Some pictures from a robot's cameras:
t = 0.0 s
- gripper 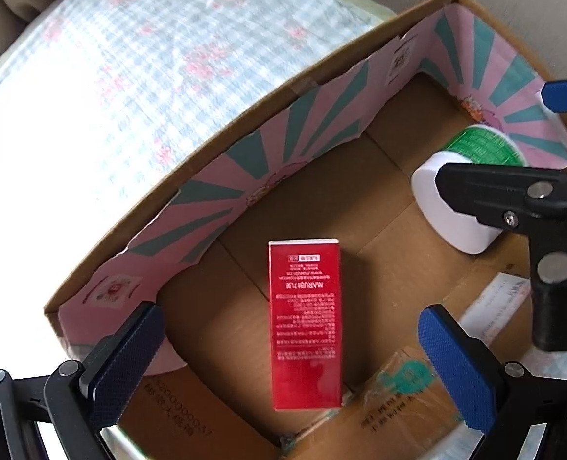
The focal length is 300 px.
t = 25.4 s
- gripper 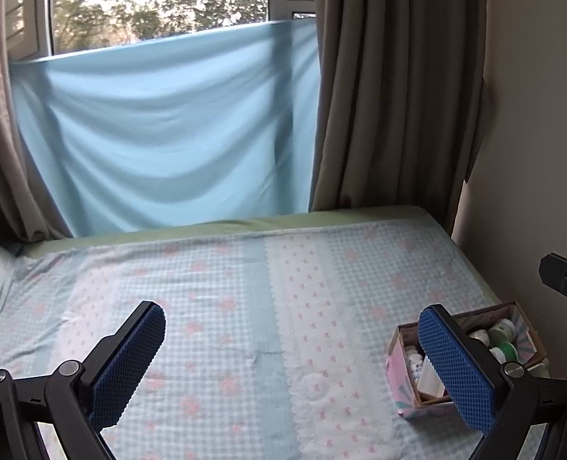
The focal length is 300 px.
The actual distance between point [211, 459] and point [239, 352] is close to 25cm.
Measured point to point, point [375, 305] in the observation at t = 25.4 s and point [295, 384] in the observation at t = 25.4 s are 28cm apart.
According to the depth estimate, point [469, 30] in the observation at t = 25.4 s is 66cm from the camera.
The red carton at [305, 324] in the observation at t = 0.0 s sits 16cm from the camera.
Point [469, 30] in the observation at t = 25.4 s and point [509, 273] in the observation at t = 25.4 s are 80cm apart.
